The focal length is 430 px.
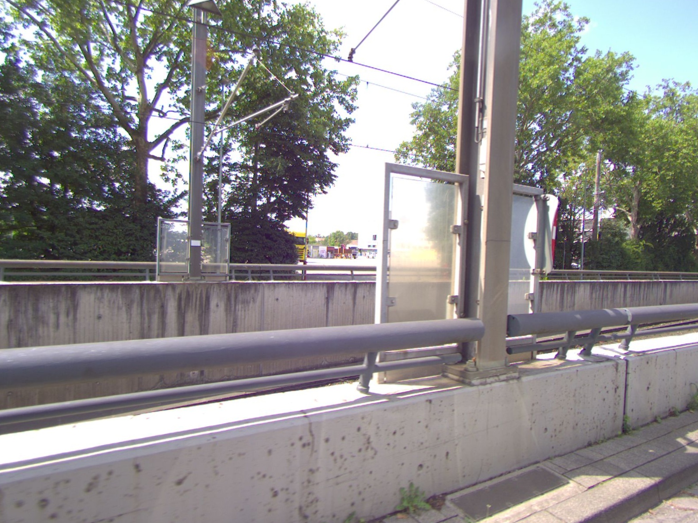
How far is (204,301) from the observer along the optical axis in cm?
945

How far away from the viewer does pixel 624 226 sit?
43.2 meters

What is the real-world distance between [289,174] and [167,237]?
7.05m

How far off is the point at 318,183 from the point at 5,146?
12.0 metres

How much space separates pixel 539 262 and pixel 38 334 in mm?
8522

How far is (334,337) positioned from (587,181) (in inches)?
1552

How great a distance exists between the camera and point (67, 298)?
798cm

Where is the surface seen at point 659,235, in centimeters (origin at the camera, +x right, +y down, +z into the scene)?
(3211, -253, 4660)

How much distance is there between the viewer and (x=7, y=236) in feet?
51.7

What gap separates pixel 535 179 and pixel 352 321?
91.4 feet

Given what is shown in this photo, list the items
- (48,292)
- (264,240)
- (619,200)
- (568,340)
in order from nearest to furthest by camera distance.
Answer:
(568,340), (48,292), (264,240), (619,200)

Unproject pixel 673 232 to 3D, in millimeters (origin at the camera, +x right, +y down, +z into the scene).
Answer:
(33058, -2829, 46041)

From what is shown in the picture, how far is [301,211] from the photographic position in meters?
22.5

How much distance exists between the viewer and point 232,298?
32.1 ft

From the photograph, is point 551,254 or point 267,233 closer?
point 551,254

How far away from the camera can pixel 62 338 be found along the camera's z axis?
7932 millimetres

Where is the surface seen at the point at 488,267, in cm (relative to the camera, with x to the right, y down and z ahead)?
(89, 4, 281)

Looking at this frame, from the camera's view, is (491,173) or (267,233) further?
(267,233)

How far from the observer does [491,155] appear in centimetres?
279

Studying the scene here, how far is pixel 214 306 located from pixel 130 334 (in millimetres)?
1777

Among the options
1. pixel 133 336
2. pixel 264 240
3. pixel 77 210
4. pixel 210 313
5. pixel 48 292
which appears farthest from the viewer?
pixel 264 240

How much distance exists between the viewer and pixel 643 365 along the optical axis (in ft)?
12.9

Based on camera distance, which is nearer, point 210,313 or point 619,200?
point 210,313
